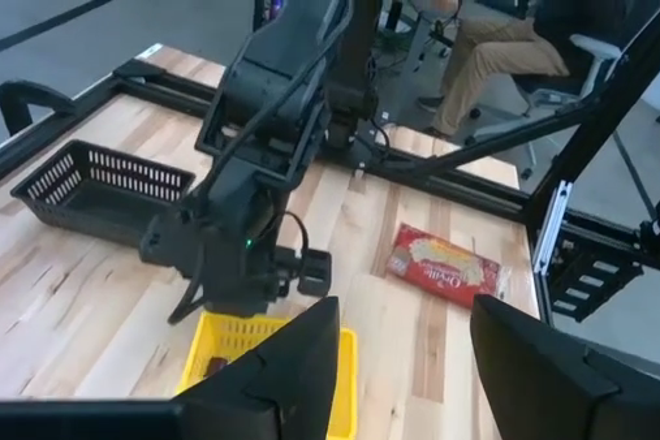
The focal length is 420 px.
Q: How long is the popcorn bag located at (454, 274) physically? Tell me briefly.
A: The overall length of the popcorn bag located at (454, 274) works out to 0.18 m.
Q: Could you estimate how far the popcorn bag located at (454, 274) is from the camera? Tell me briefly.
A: From the lens, the popcorn bag located at (454, 274) is about 0.60 m away.
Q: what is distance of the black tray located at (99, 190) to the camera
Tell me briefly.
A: The estimated depth of the black tray located at (99, 190) from the camera is 0.54 m.
